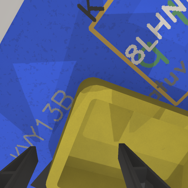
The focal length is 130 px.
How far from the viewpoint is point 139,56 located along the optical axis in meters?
0.090

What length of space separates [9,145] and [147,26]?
0.138 meters

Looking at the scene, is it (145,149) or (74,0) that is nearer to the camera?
(74,0)

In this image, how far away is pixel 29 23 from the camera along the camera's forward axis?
78mm

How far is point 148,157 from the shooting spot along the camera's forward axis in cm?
11.6

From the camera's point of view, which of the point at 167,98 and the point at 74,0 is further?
the point at 167,98

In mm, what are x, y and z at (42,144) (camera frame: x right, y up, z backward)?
(-44, -43, -106)

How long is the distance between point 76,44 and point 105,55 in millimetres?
21

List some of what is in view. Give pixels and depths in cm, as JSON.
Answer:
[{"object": "tray", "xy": [138, 132], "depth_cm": 10.6}]

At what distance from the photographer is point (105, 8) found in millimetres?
79

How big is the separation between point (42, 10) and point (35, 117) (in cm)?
7.4

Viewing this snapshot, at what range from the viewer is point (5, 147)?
0.342 ft

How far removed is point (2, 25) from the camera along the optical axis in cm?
7.7

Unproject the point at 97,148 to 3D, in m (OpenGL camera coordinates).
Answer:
(0.003, -0.046, -0.108)

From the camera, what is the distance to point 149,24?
8.4 cm

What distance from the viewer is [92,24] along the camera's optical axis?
8.1cm

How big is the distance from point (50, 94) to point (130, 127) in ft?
0.223
